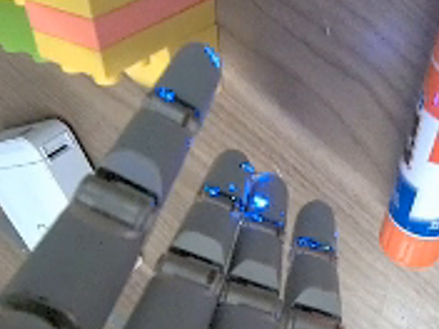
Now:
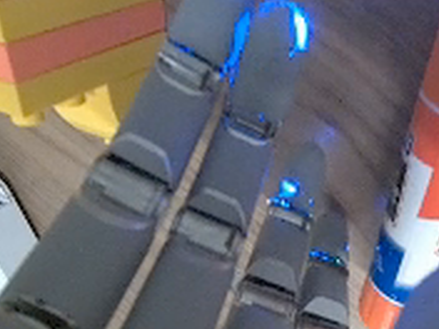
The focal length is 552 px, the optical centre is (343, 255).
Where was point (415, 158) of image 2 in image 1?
[426, 112]
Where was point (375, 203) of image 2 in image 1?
[394, 148]
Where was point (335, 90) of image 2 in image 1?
[360, 51]
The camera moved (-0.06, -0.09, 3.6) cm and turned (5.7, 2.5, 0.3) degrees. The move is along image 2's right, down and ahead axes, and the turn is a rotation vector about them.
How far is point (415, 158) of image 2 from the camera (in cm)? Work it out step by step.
In image 1: (426, 112)
Lens distortion: small, but non-square pixels can throw off triangulation
Estimated depth ≈ 15.6 cm
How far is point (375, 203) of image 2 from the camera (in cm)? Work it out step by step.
In image 1: (394, 148)
Lens distortion: small, but non-square pixels can throw off triangulation
Estimated depth ≈ 19.5 cm
